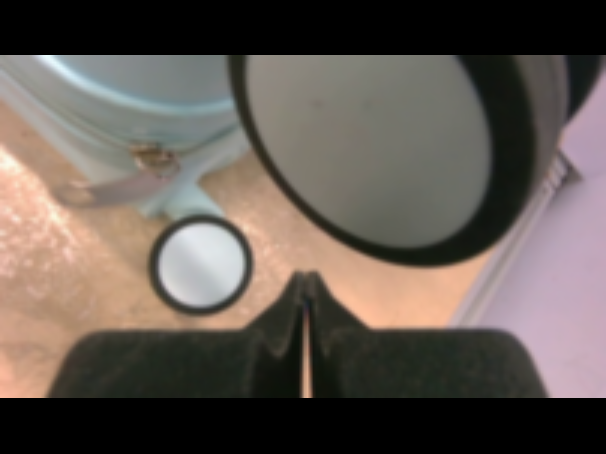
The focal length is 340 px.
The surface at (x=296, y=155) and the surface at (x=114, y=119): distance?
Somewhere around 0.067 meters.
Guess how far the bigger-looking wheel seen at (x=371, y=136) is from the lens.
0.053 meters or so.
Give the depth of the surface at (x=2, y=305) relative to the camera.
The camera is 0.181 meters from the surface at (x=2, y=305).
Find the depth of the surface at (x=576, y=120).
0.432 meters.
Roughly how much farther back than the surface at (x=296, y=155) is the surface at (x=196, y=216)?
0.122 meters farther.
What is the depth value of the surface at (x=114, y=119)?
Looks like 0.100 meters.
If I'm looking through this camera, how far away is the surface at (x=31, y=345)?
About 0.182 meters.
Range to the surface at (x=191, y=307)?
0.182 meters, roughly.
